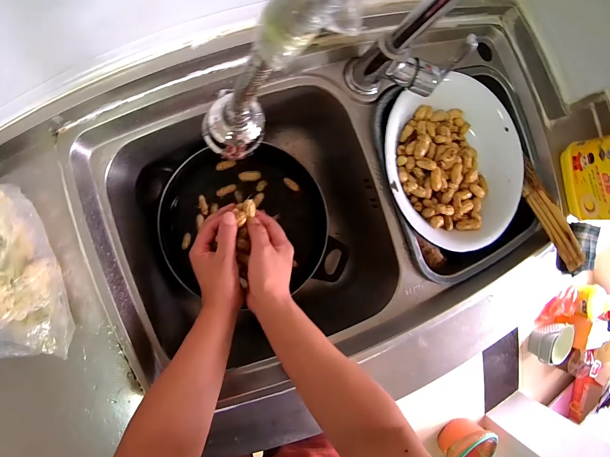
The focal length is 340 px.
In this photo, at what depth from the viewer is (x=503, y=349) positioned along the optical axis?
54.88 inches

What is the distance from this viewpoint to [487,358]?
136.8 cm

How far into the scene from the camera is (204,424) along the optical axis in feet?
1.047

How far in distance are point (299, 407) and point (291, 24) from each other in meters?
0.474

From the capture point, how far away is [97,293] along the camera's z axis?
363mm

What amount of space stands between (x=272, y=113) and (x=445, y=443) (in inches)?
61.00

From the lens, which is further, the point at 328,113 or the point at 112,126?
the point at 328,113

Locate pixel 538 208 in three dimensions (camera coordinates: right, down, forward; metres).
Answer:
(0.411, -0.023, 0.486)

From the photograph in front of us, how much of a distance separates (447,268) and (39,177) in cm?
62.7

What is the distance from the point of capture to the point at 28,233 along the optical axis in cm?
28.1

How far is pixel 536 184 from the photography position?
1.586 ft

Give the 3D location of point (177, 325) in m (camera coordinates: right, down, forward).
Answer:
(-0.196, 0.156, 0.487)

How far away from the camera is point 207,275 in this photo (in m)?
0.392

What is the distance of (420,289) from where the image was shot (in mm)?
473

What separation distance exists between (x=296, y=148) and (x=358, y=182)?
14.9cm

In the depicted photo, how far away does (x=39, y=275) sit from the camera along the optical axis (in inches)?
11.63

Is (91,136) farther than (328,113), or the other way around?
(328,113)

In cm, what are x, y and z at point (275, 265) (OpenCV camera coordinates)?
(-3.5, 4.4, 39.7)

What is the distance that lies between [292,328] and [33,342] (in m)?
0.294

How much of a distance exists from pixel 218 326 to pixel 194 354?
4.4 cm
